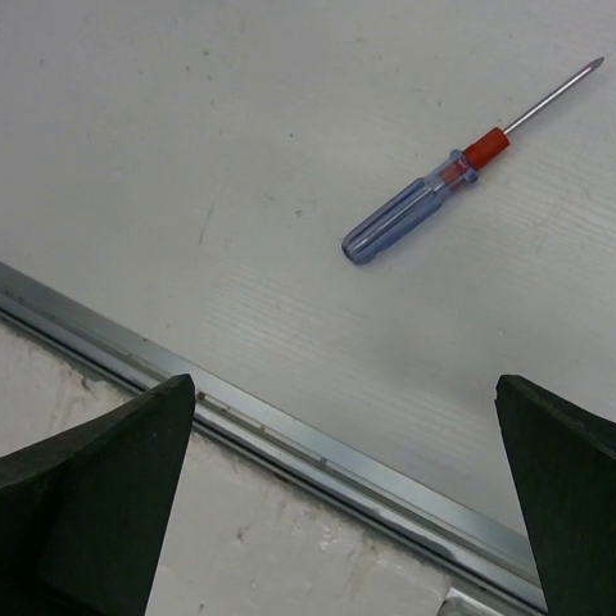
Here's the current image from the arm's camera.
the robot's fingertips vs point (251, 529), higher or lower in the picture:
Higher
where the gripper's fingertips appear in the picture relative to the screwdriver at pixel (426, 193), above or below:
Below
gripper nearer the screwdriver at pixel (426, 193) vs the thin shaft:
The screwdriver
